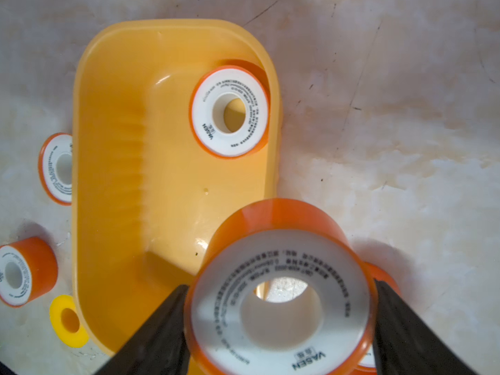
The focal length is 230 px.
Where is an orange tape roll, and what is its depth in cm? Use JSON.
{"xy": [335, 320], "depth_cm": 8.8}
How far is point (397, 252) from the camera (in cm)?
19.6
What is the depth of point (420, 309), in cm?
19.5
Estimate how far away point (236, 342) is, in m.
0.087
